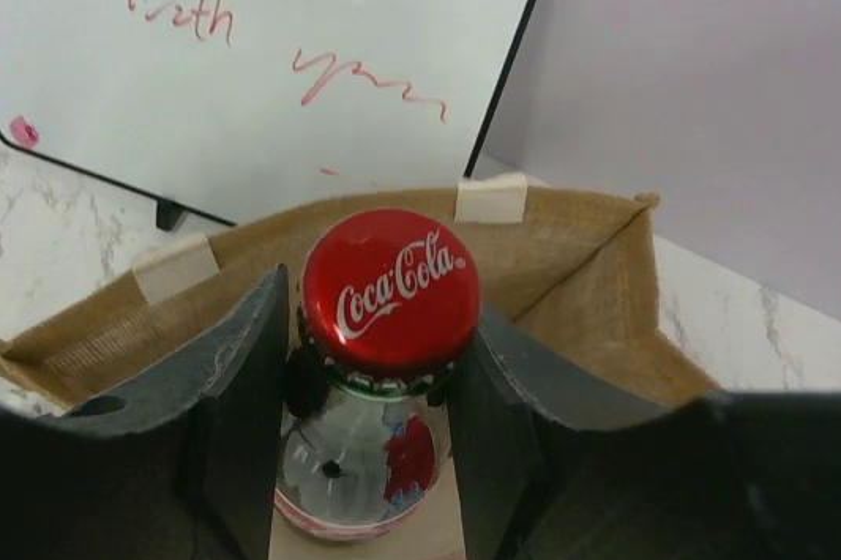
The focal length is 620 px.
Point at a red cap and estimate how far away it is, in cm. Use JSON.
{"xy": [388, 278], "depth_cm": 10.8}
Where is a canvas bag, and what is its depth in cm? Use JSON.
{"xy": [564, 256], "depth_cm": 37.1}
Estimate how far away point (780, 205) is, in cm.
51.5
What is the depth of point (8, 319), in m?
0.507
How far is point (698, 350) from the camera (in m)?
0.565
